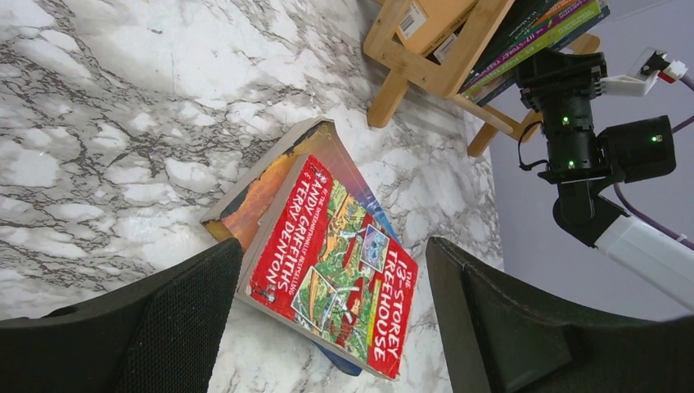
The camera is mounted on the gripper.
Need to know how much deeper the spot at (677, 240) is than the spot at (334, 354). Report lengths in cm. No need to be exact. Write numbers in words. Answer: Eight centimetres.
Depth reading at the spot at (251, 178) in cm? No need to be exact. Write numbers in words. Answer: Twenty-eight centimetres.
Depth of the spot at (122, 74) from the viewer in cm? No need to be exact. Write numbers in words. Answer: Twenty-four centimetres.
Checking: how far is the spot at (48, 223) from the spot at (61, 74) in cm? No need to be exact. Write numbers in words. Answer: Nine centimetres.
